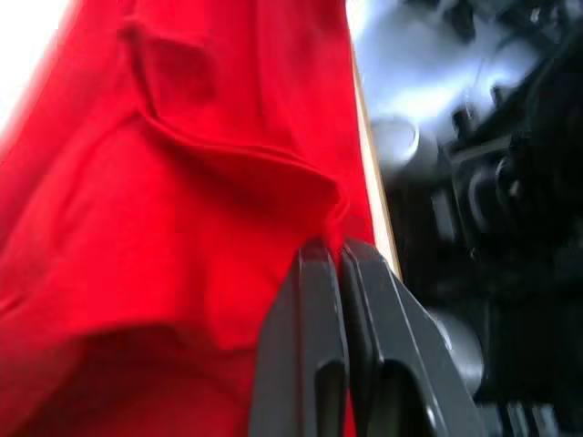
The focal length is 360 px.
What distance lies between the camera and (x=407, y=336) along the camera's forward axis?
6.0 centimetres

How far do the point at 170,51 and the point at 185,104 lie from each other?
1.10 inches

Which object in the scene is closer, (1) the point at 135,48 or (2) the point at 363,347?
(2) the point at 363,347

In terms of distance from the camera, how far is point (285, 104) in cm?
16.0

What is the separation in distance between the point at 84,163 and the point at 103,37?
0.221ft

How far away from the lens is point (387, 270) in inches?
2.87

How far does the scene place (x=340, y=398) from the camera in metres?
0.057

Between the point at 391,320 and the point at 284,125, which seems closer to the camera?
the point at 391,320

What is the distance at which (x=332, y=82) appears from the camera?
180 mm

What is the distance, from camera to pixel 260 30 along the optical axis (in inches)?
7.10

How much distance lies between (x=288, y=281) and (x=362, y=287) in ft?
0.049

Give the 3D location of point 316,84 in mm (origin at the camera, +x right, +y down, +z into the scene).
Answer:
(12, -66, 178)

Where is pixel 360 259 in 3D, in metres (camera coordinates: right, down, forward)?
(0.014, 0.009, 0.075)

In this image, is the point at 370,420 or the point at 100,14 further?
the point at 100,14

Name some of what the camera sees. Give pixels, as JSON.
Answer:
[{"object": "red fabric", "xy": [182, 182]}]

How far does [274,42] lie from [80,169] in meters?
0.113

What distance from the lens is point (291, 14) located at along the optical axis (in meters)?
0.198

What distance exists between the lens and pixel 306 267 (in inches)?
2.87
